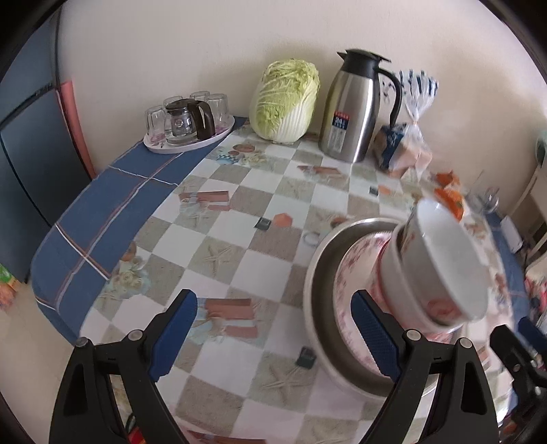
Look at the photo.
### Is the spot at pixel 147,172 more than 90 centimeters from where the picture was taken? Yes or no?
No

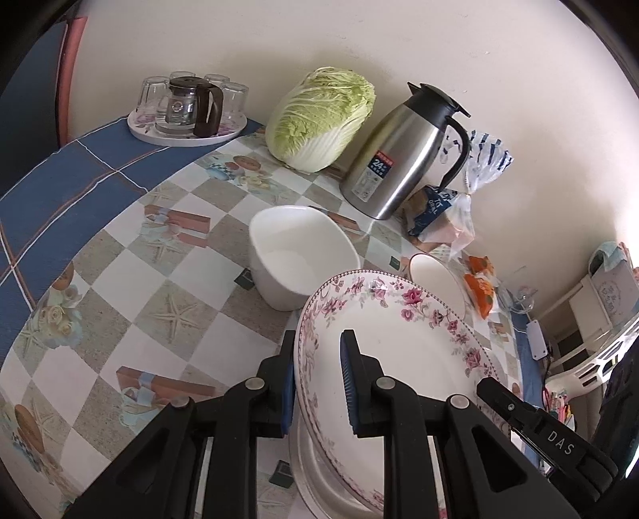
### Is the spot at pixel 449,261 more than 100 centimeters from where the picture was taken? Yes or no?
No

